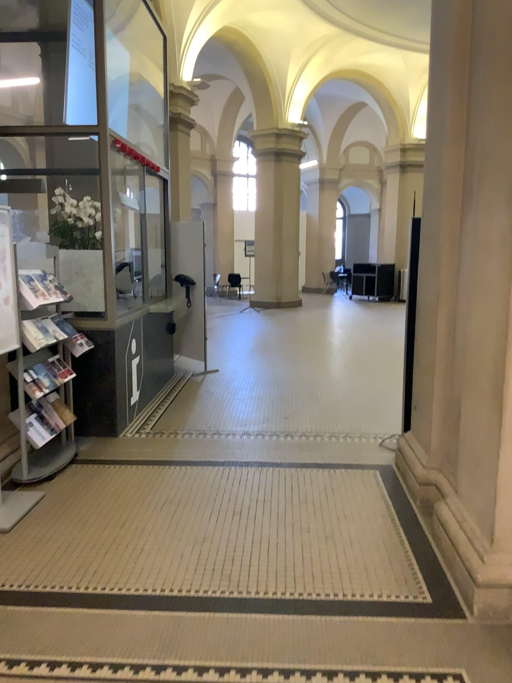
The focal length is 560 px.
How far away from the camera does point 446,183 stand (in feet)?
10.3

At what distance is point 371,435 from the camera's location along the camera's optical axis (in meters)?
4.73

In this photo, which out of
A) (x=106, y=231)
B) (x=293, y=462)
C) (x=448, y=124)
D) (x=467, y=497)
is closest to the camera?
(x=467, y=497)

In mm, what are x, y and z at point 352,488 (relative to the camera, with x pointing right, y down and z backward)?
(640, 978, -3760)

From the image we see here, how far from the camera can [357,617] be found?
2436 millimetres

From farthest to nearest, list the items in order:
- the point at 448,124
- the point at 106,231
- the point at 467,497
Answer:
the point at 106,231 > the point at 448,124 > the point at 467,497

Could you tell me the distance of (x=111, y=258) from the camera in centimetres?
465

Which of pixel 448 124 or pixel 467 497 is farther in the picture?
pixel 448 124

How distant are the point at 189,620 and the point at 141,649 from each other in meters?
0.24

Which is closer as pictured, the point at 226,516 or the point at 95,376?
the point at 226,516

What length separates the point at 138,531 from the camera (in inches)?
125

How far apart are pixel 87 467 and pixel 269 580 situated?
6.21 feet

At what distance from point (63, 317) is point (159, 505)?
1.84 meters

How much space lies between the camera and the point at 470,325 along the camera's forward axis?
271cm

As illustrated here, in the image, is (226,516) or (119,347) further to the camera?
(119,347)

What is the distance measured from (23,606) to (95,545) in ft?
1.85

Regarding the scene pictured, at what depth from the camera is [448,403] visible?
3020mm

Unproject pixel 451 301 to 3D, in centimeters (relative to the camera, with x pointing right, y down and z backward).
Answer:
(103, -21, -297)

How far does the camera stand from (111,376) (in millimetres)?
4732

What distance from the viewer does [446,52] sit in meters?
3.19

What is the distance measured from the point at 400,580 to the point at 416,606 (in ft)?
0.67

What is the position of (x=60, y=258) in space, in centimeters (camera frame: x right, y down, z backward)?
(-162, -69, -466)

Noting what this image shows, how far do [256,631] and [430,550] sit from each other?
1.11m
